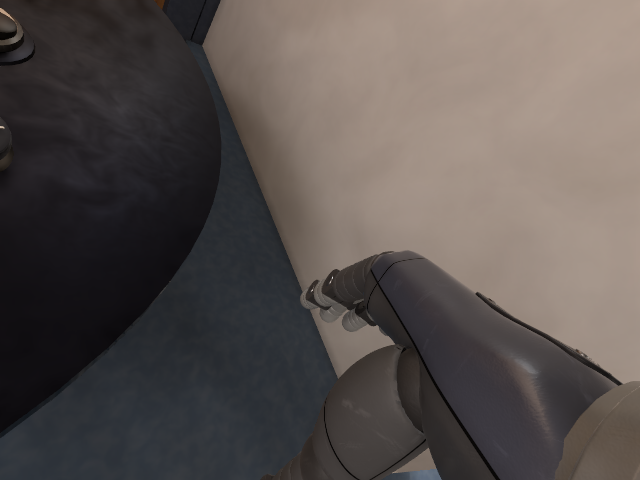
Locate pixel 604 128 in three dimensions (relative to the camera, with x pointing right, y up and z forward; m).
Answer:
(0.717, 0.281, 0.841)

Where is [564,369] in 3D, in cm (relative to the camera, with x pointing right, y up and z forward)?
(5.0, -2.7, 6.9)

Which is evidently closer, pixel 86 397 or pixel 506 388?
pixel 506 388

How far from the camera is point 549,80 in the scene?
91.7 centimetres

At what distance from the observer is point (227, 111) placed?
6.943ft

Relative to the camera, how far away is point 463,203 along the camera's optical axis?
43.32 inches

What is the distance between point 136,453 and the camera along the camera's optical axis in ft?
3.227

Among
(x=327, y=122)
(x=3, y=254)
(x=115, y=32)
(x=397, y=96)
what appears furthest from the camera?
(x=327, y=122)

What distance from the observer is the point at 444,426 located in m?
0.073

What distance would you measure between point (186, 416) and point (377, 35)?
155.3 cm

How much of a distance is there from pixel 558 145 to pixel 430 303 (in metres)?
1.056

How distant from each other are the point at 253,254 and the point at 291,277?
0.748 feet

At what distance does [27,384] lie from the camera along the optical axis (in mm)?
349

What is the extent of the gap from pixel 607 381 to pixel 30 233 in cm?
54.8

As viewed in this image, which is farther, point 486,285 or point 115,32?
point 486,285

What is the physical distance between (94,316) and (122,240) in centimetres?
11.6

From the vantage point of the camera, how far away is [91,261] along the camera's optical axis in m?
0.442

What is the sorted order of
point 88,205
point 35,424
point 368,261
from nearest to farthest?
point 368,261, point 88,205, point 35,424

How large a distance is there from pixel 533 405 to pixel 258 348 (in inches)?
56.06

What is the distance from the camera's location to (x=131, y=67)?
67.7cm

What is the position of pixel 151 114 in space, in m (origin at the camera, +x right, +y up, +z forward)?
(-0.325, 0.242, 0.642)

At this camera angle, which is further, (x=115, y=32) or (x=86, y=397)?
(x=86, y=397)

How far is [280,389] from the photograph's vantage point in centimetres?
135.4
